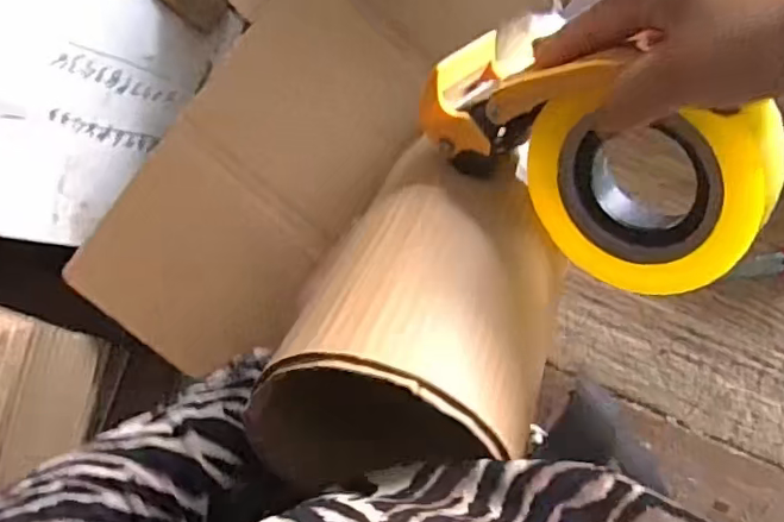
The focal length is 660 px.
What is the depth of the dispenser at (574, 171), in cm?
34.9
